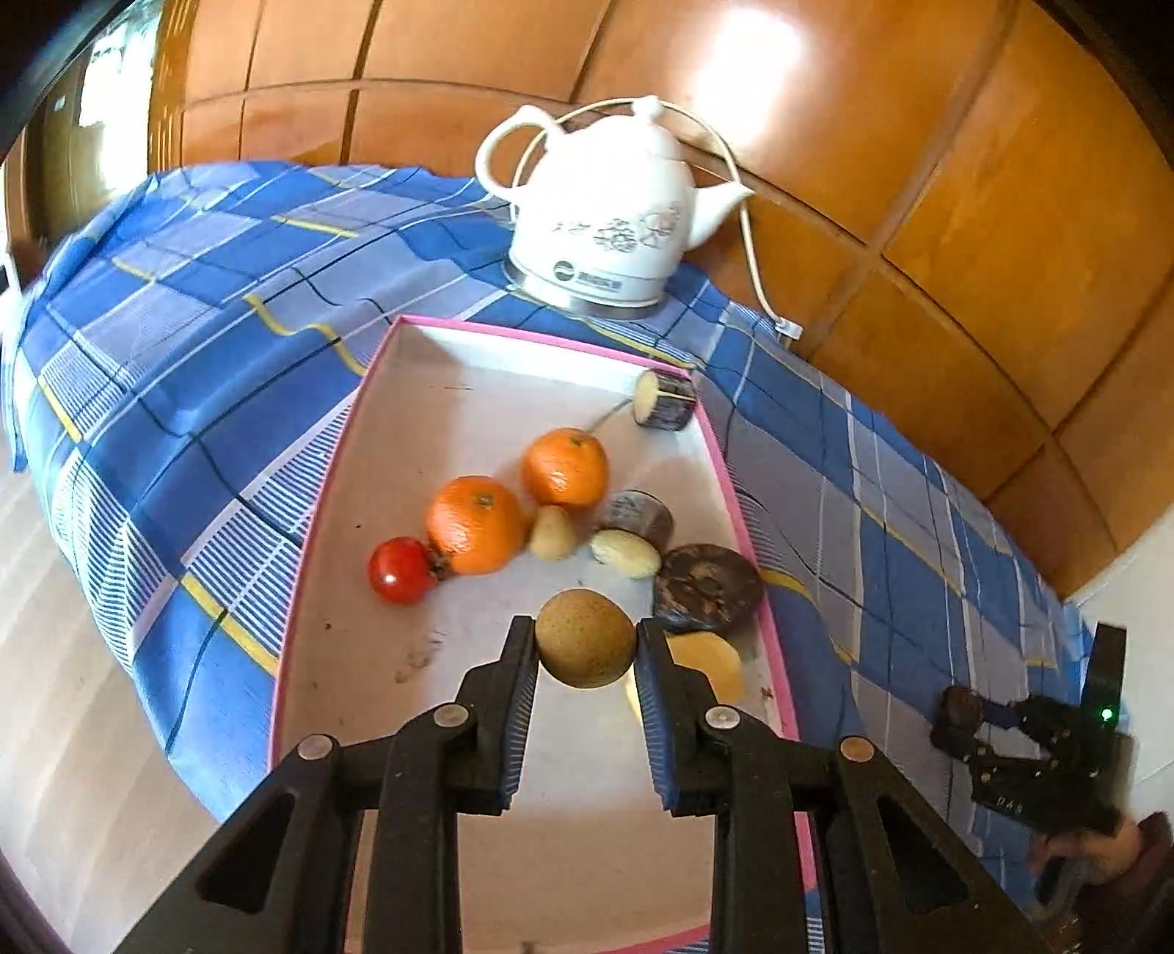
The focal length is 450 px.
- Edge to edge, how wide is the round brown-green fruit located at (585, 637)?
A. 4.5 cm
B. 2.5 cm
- B. 2.5 cm
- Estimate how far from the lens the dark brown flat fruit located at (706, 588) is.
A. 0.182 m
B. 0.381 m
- A. 0.182 m
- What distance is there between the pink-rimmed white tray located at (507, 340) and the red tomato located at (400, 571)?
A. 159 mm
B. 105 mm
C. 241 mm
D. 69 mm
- A. 159 mm
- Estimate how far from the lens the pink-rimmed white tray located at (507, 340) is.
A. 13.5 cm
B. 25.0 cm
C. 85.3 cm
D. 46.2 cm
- B. 25.0 cm
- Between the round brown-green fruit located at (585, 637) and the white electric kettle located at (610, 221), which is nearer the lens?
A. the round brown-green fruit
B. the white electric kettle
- A. the round brown-green fruit
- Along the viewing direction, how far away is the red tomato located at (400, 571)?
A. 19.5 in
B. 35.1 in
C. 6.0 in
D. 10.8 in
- C. 6.0 in
